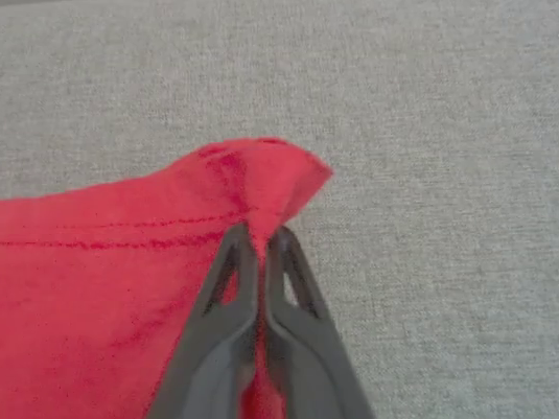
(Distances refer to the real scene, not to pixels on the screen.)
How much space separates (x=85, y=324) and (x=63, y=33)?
0.449ft

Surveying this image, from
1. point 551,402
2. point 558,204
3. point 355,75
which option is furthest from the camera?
point 355,75

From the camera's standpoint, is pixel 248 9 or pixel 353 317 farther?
pixel 248 9

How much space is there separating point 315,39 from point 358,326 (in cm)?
11.9

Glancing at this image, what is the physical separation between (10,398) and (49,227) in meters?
0.054

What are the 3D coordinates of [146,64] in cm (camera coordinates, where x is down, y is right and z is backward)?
(-6.0, -5.5, -20.9)

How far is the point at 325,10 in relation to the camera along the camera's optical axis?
0.223 m

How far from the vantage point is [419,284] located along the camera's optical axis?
0.168 meters

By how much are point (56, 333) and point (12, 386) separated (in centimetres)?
1.9

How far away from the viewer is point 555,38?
0.697 feet

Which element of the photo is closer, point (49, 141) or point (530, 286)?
point (530, 286)

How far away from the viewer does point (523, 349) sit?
160 millimetres

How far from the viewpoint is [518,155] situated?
18.8 cm

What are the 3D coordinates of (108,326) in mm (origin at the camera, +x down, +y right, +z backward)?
(35, -51, -153)

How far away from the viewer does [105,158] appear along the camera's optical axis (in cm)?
18.7

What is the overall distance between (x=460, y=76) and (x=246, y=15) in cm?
9.3

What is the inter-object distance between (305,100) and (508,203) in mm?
80

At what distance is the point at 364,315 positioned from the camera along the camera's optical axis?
0.536ft

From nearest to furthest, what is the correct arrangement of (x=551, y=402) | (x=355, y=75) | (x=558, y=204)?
(x=551, y=402) → (x=558, y=204) → (x=355, y=75)

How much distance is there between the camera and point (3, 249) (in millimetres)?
166

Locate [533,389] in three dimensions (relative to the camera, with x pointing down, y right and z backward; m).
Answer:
(0.052, 0.073, -0.156)

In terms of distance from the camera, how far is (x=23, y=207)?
6.84 inches

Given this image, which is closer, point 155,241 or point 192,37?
point 155,241
